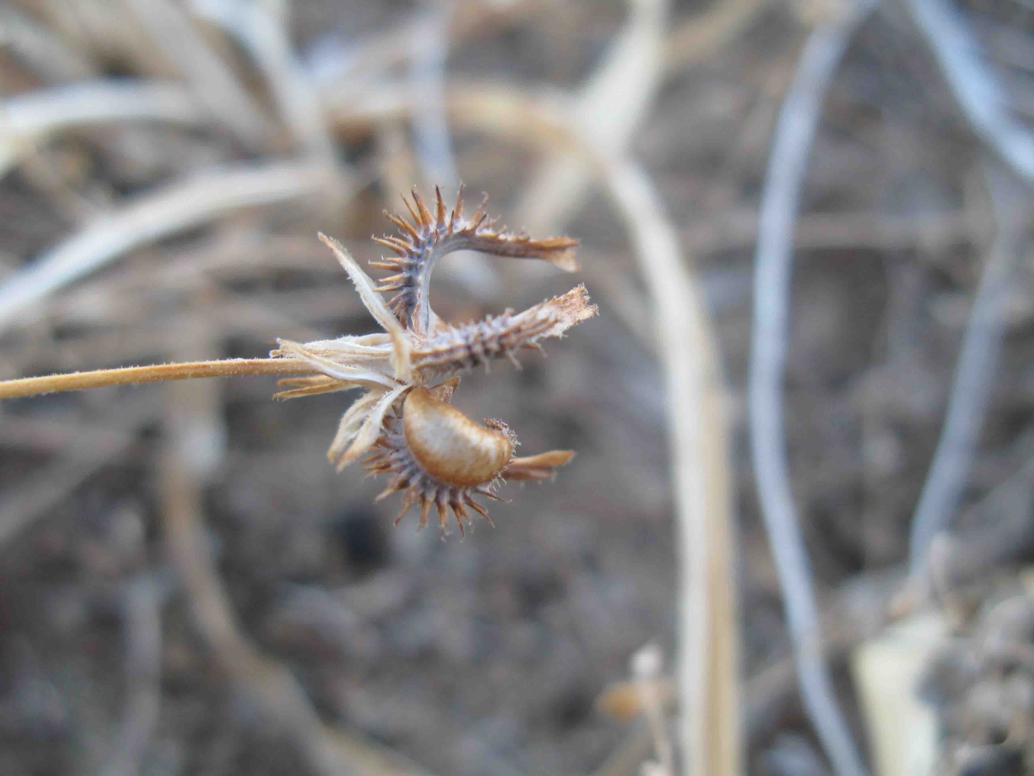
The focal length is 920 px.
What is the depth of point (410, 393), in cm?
4.6
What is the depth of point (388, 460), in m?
0.047
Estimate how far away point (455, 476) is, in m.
0.046
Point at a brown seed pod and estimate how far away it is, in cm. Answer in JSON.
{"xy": [440, 457], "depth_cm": 4.5}
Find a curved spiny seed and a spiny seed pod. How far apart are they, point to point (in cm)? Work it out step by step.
Curved spiny seed: at (448, 241), depth ~ 5.0 cm
Spiny seed pod: at (432, 359), depth ~ 4.6 cm
Offset in the image plane ~ 0.7 cm
Depth offset = 5.0 - 4.6 = 0.4 cm
Distance = sqrt(offset in the image plane**2 + depth offset**2) = sqrt(0.7**2 + 0.4**2) = 0.8 cm
